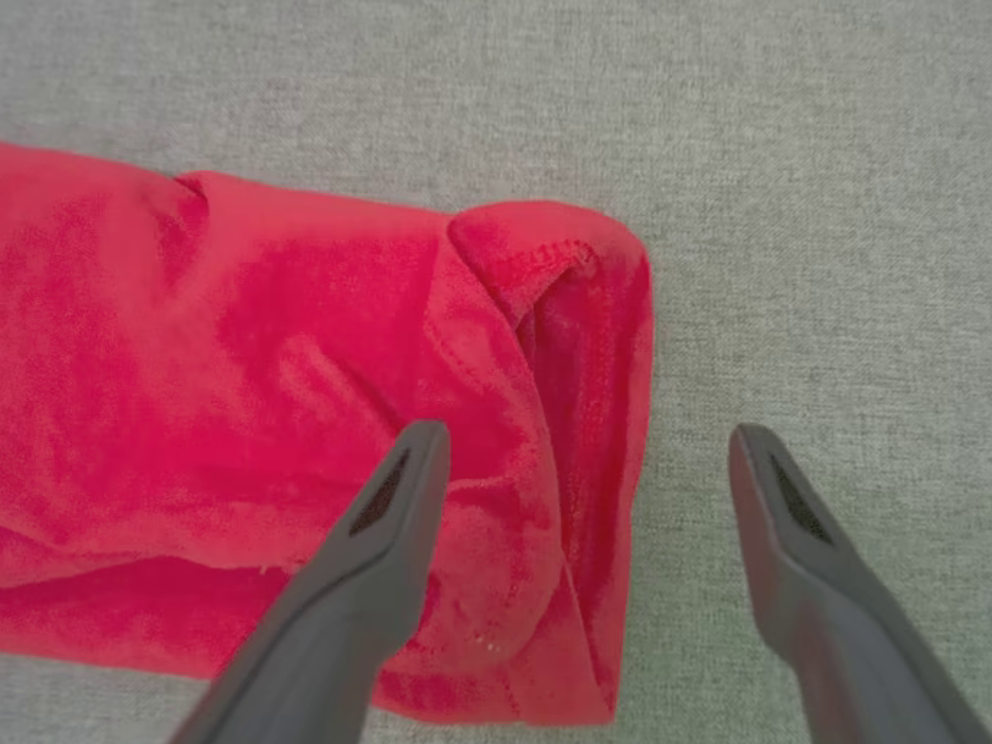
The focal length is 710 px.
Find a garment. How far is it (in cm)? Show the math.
Pixel: (51, 372)
Endpoints: (103, 663), (164, 176)
Size in the image = √((164 - 103)² + (663 - 176)²) = 491 px
Real size ≈ 10.3 cm
Depth = focal length × real size / size in the image = 710 × 10.3 / 491 = 14.9 cm
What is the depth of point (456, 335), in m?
0.132
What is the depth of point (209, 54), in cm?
18.6
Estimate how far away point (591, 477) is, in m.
0.150
